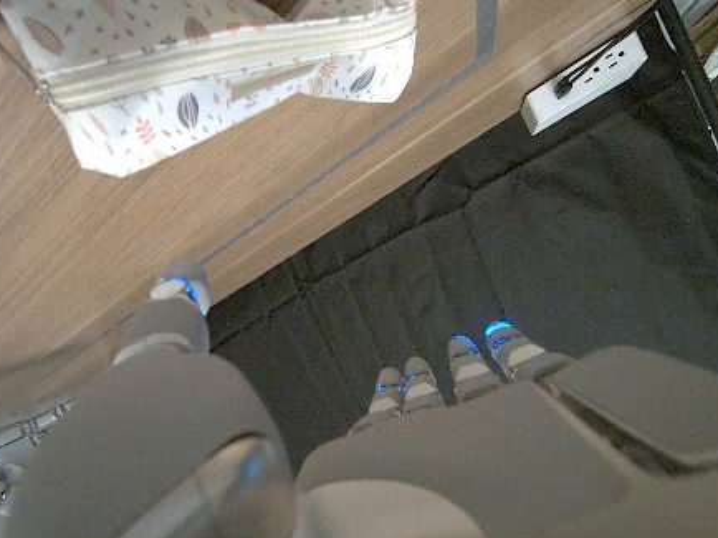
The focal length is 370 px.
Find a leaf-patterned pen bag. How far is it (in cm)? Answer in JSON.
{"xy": [156, 72], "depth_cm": 14.3}
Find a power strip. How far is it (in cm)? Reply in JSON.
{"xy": [545, 108], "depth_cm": 52.8}
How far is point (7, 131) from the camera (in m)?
0.197
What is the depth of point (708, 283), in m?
0.615
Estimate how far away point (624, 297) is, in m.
0.660
